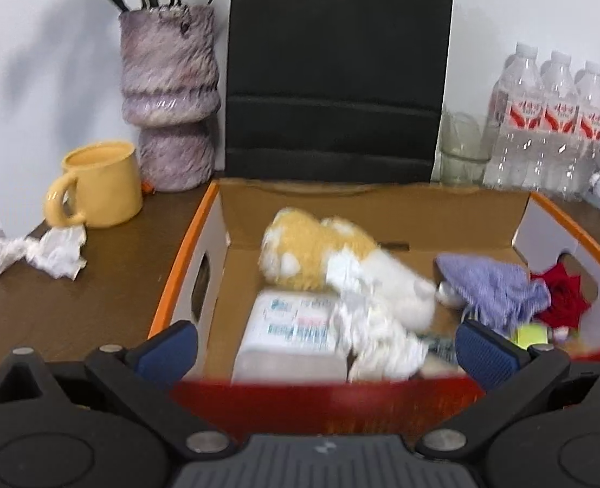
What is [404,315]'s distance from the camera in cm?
27.0

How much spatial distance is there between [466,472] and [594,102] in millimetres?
624

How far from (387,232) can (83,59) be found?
1.785 ft

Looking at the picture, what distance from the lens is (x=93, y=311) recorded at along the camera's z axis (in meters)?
0.313

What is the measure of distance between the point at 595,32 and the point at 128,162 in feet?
2.274

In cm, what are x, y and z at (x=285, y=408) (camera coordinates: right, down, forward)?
(-0.8, 7.8, 18.2)

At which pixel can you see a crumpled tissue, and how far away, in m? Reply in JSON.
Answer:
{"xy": [42, 249], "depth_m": 0.359}

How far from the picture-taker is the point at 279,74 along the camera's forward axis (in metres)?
0.432

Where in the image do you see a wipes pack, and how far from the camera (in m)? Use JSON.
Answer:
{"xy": [291, 327], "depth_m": 0.244}

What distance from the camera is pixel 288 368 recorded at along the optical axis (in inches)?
8.52

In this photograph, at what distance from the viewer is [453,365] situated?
0.228 metres

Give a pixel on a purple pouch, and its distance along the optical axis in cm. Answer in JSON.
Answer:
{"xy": [492, 289], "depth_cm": 28.0}

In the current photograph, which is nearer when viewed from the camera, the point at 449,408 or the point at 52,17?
the point at 449,408

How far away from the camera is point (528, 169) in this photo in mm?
532

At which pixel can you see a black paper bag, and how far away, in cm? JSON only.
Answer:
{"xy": [337, 62], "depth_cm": 42.1}

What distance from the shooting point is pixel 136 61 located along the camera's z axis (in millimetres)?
420

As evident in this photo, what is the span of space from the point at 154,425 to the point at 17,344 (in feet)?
0.972

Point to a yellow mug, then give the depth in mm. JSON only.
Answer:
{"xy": [96, 184], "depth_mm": 406}

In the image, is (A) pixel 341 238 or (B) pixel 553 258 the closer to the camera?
(A) pixel 341 238

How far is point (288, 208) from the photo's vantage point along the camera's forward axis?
38.1 cm

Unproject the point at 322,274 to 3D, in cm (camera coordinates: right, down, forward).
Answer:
(1.4, 2.0, 26.6)

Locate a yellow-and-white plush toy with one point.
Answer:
(324, 251)

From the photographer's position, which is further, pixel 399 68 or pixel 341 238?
pixel 399 68
